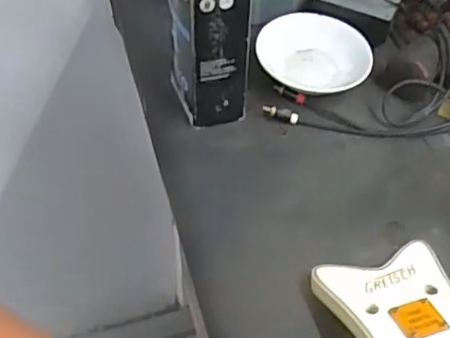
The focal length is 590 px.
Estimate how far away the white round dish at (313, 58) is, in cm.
53.0
